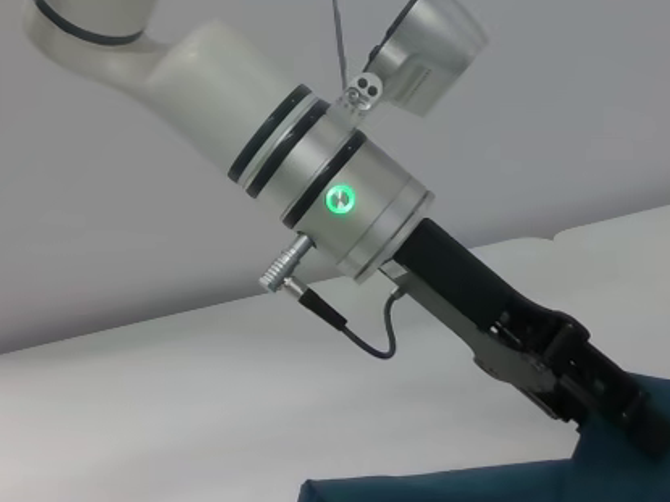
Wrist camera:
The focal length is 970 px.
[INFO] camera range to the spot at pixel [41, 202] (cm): 75.5
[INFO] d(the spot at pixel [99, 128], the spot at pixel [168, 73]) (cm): 29.1
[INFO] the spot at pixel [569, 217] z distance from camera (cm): 91.4
